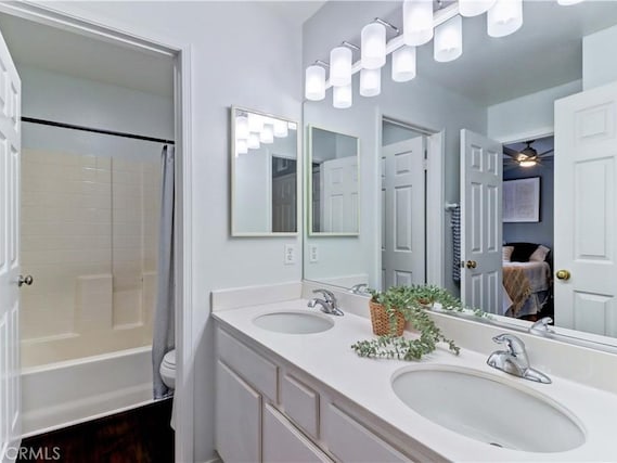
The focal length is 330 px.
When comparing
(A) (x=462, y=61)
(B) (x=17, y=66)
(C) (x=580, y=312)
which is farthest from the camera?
(B) (x=17, y=66)

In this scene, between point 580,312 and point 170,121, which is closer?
point 580,312

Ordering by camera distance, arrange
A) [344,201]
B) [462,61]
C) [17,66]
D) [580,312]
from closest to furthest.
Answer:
[580,312]
[462,61]
[344,201]
[17,66]

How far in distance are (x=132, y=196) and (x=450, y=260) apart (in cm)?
253

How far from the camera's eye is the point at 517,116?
1116 millimetres

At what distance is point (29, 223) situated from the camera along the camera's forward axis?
93.5 inches

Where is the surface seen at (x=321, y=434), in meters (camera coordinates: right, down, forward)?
(0.04, 0.57, 0.93)

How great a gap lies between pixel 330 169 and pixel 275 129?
1.25ft

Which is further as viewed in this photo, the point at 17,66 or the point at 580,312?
the point at 17,66

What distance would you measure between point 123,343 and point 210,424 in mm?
1462

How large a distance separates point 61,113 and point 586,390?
3223mm

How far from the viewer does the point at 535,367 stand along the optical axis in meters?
0.97

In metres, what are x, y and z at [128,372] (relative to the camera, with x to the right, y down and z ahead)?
(-1.23, 0.96, 2.24)

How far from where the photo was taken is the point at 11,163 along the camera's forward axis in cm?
154

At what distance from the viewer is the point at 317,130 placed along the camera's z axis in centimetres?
194

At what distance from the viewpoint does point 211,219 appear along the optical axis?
5.30ft

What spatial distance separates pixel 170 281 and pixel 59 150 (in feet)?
4.41

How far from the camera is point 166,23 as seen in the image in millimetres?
1497

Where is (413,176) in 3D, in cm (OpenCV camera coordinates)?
(48, -25, 152)

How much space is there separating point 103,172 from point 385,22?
2346mm

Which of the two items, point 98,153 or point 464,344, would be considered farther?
point 98,153

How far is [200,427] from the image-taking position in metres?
1.58

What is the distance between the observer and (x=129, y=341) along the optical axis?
2.68m
